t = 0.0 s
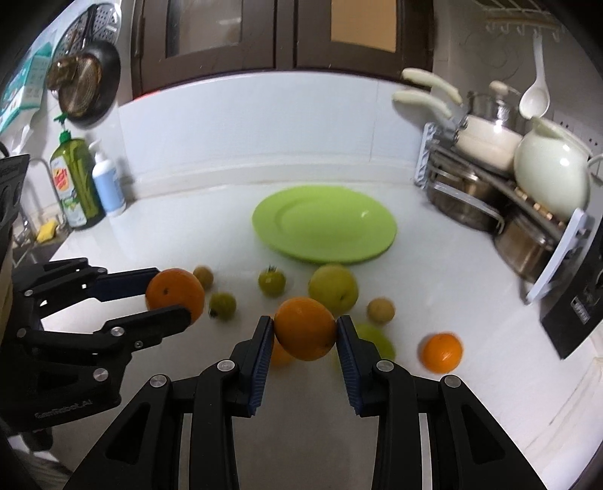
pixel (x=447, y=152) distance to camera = 36.7 centimetres
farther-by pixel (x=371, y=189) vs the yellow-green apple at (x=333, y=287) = 27.7 centimetres
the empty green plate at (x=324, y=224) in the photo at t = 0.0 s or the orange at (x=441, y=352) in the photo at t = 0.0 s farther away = The empty green plate
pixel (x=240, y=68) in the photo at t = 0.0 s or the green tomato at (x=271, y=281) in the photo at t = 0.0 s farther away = Pixel (x=240, y=68) in the photo at t = 0.0 s
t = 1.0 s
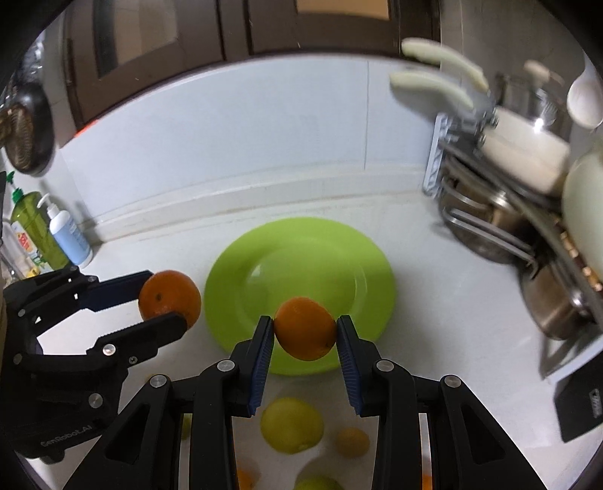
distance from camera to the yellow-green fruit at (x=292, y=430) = 13.6 centimetres
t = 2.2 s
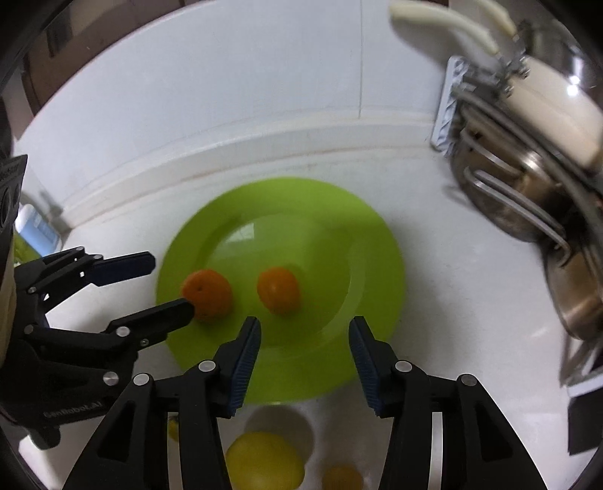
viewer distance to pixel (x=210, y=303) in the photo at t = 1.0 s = 24.9 centimetres
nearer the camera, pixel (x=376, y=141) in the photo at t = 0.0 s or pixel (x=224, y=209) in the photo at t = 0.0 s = Pixel (x=224, y=209) in the photo at t = 0.0 s
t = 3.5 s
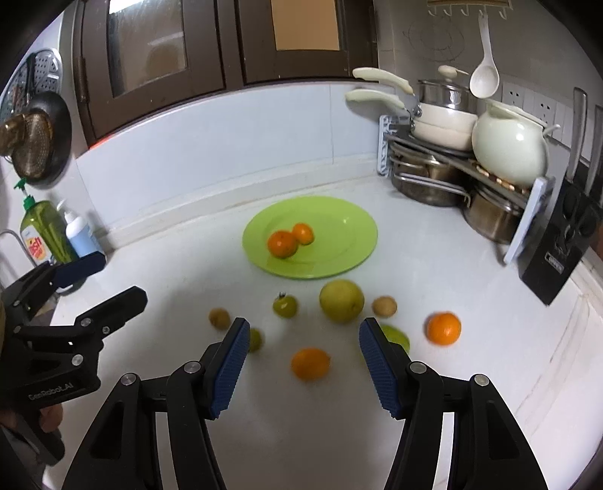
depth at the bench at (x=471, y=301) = 26.3 centimetres
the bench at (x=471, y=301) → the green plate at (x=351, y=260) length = 19.1 centimetres
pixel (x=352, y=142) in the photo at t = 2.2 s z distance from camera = 30.4 centimetres
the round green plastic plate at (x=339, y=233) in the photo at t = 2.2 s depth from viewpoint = 21.8 centimetres
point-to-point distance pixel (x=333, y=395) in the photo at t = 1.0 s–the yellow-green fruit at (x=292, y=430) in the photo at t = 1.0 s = 6.4 centimetres
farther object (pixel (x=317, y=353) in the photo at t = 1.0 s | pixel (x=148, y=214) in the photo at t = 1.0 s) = Pixel (x=148, y=214) in the photo at t = 1.0 s
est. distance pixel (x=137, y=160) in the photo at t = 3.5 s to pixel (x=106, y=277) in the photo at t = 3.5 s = 25.8 centimetres
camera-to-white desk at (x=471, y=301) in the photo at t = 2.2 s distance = 17.6 centimetres
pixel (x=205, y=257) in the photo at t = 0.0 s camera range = 30.2 centimetres
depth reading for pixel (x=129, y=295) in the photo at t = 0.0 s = 13.1 centimetres
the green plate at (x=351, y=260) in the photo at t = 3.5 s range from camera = 32.4 centimetres
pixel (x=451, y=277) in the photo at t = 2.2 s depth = 19.2 centimetres
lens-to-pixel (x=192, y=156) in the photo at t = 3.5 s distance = 41.2 centimetres
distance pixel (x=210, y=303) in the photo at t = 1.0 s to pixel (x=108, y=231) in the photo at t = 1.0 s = 38.0 centimetres
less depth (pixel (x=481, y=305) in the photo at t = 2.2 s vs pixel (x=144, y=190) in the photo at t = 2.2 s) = Pixel (x=481, y=305) in the photo at t = 2.2 s
